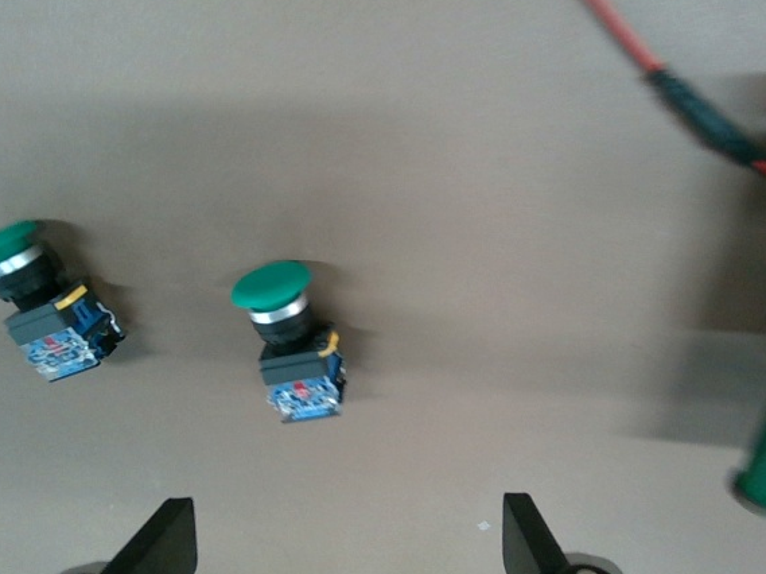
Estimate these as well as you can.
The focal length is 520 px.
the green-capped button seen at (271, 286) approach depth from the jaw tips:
8.7 cm
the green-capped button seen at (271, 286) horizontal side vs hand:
left
